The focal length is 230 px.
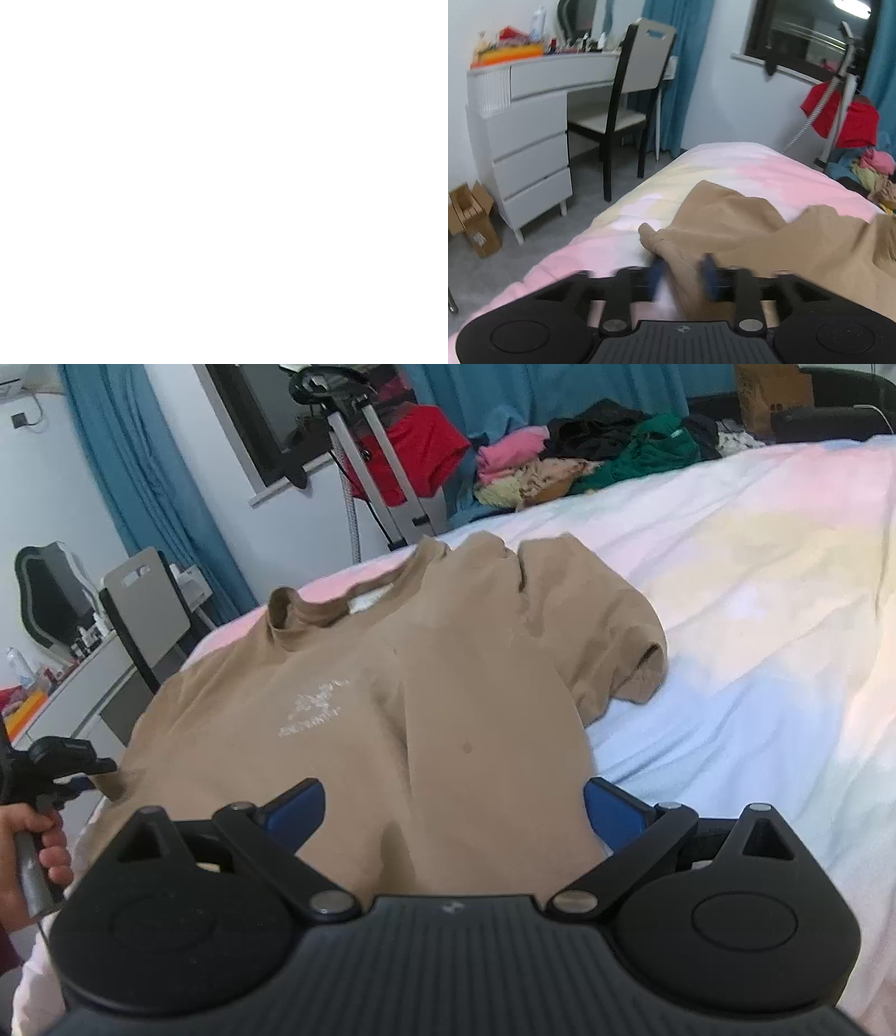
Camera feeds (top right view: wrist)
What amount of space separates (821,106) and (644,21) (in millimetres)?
853

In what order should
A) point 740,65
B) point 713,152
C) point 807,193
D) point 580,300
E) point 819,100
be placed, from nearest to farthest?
point 580,300 → point 807,193 → point 713,152 → point 819,100 → point 740,65

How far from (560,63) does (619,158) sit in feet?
3.261

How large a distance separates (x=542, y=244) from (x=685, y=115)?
1.354 metres

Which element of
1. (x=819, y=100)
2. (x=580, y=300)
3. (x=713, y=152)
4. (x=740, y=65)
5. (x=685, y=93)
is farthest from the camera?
(x=685, y=93)

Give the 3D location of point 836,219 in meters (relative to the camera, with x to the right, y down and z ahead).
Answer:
(0.186, 0.040, 0.209)

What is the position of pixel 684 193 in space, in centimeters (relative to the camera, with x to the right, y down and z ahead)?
(1.6, 1.4, 28.4)

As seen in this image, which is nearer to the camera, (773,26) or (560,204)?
(560,204)

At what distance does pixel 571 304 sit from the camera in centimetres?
6.5

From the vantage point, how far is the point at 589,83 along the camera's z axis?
2.861 ft

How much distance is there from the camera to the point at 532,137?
2.473 feet

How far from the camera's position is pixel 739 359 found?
0.139 feet

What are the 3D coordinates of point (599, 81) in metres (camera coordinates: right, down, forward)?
(-0.322, -0.444, 0.909)

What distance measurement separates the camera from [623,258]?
0.192 metres

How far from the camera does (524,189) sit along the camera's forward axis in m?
0.821

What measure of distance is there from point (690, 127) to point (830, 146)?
119.5 centimetres

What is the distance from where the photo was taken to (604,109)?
1.292m

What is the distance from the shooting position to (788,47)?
4.184 feet

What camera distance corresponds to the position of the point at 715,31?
1.426 m

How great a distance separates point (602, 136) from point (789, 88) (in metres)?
1.183

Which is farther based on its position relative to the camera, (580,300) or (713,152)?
(713,152)

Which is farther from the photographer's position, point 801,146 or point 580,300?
point 801,146

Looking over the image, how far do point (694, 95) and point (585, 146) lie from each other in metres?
0.902
